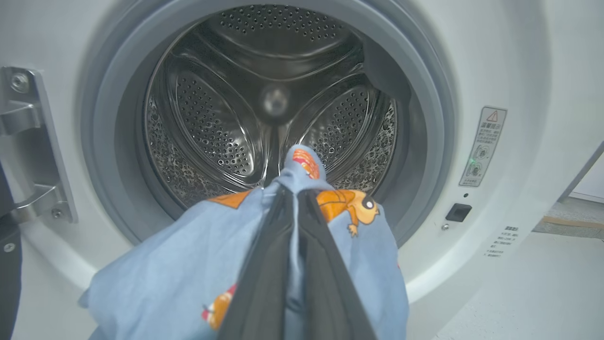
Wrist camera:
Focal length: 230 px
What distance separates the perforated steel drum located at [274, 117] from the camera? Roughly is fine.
~51cm.
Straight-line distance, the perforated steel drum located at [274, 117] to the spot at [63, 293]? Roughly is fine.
~41cm.
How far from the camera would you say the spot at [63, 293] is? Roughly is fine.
~22cm.
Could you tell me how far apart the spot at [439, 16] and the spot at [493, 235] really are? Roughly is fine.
~22cm.
